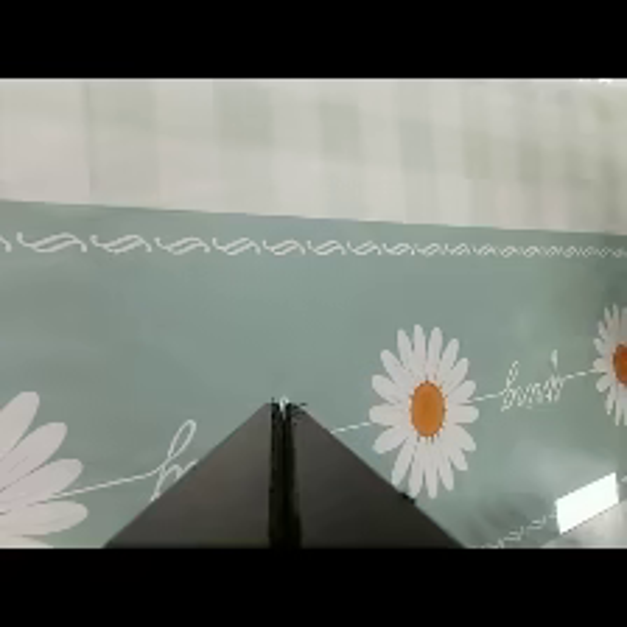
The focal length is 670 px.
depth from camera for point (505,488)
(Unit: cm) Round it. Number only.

52

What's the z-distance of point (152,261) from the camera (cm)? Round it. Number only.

34

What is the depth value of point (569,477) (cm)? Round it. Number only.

59

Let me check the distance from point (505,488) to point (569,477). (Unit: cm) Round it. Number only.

10

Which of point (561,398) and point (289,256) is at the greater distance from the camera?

point (561,398)

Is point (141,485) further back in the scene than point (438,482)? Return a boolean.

False

